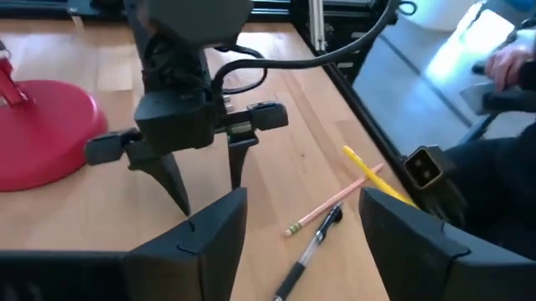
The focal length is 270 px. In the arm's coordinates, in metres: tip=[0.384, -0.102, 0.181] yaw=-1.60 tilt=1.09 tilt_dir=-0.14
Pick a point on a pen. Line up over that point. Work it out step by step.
Pen: pixel (309, 252)
Going straight down, the gripper lands: below the image
Offset right in the image ≈ 0.071 m
Offset up in the image ≈ 0.057 m
Image right, in the arm's axes = (cos(yaw), sin(yaw)) = (cos(-1.60), sin(-1.60)) = (-0.029, -1.000)
Image up, in the arm's axes = (-sin(yaw), cos(yaw)) = (1.000, -0.029)
Move = offset right × image right + offset up × image up = 0.071 × (-0.029, -1.000) + 0.057 × (1.000, -0.029) = (0.055, -0.073) m
New position = tip + move = (0.384, -0.102) + (0.055, -0.073) = (0.439, -0.175) m
Distance to move = √(0.055² + (-0.073)²) = 0.091 m
Lined up already (within 0.02 m)? 0.091 ≥ 0.02, so no
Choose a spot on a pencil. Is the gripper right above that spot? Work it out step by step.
Pencil: pixel (318, 211)
Going straight down, the gripper lands: below the image
Offset right in the image ≈ 0.087 m
Offset up in the image ≈ 0.108 m
Image right, in the arm's axes = (cos(yaw), sin(yaw)) = (cos(-1.60), sin(-1.60)) = (-0.029, -1.000)
Image up, in the arm's axes = (-sin(yaw), cos(yaw)) = (1.000, -0.029)
Move = offset right × image right + offset up × image up = 0.087 × (-0.029, -1.000) + 0.108 × (1.000, -0.029) = (0.105, -0.090) m
New position = tip + move = (0.384, -0.102) + (0.105, -0.090) = (0.489, -0.192) m
Distance to move = √(0.105² + (-0.090)²) = 0.138 m
Lined up (within 0.02 m)? 0.138 ≥ 0.02, so no
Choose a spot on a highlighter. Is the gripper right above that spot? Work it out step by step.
Highlighter: pixel (367, 170)
Going straight down, the gripper lands: below the image
Offset right in the image ≈ 0.157 m
Offset up in the image ≈ 0.167 m
Image right, in the arm's axes = (cos(yaw), sin(yaw)) = (cos(-1.60), sin(-1.60)) = (-0.029, -1.000)
Image up, in the arm's axes = (-sin(yaw), cos(yaw)) = (1.000, -0.029)
Move = offset right × image right + offset up × image up = 0.157 × (-0.029, -1.000) + 0.167 × (1.000, -0.029) = (0.162, -0.162) m
New position = tip + move = (0.384, -0.102) + (0.162, -0.162) = (0.546, -0.264) m
Distance to move = √(0.162² + (-0.162)²) = 0.229 m
Lined up (within 0.02 m)? 0.229 ≥ 0.02, so no
